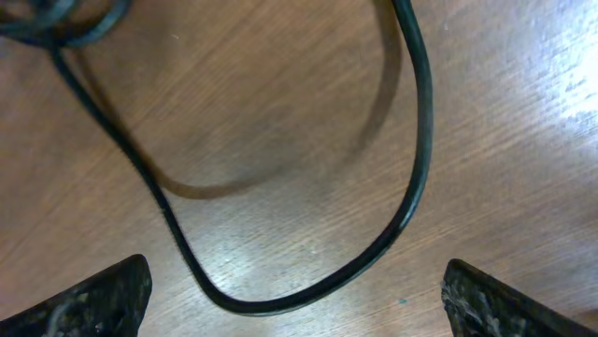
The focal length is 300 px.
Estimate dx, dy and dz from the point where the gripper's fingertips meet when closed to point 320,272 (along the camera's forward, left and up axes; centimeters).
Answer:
(8.1, -1.4, -2.6)

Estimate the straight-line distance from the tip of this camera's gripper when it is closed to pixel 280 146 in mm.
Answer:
70

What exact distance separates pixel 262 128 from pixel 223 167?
0.103 ft

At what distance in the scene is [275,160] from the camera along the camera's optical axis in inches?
5.99

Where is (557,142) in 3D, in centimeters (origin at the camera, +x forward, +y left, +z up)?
(12.3, -10.7, 1.0)

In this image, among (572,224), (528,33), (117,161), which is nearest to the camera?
(528,33)

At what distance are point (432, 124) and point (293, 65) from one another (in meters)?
0.065

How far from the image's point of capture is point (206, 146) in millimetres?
157

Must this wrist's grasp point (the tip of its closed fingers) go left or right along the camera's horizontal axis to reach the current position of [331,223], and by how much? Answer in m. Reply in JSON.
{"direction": "right", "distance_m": 0.019}

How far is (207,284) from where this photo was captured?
19.7 centimetres

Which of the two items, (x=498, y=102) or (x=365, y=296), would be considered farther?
(x=365, y=296)

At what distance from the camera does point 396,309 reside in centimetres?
17.5

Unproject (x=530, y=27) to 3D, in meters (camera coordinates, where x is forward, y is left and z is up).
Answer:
(0.109, -0.085, 0.051)

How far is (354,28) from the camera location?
121 millimetres

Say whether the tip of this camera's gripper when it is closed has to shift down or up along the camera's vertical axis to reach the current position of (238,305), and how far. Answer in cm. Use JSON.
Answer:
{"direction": "down", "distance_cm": 5.6}

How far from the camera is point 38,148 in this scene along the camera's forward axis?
7.16 inches

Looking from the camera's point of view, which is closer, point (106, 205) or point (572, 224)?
point (572, 224)

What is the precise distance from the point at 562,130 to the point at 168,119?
0.578 ft

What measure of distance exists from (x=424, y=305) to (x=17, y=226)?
0.279 meters

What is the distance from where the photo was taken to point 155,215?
18.4cm

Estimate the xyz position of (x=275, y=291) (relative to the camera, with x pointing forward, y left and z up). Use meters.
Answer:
(0.189, 0.013, -0.078)

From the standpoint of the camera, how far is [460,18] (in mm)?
113

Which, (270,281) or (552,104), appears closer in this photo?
(552,104)

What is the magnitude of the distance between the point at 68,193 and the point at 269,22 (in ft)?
0.551

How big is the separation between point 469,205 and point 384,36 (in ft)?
0.283

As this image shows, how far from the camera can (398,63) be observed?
123mm

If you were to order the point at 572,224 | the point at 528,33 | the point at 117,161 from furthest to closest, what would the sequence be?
the point at 117,161 > the point at 572,224 > the point at 528,33
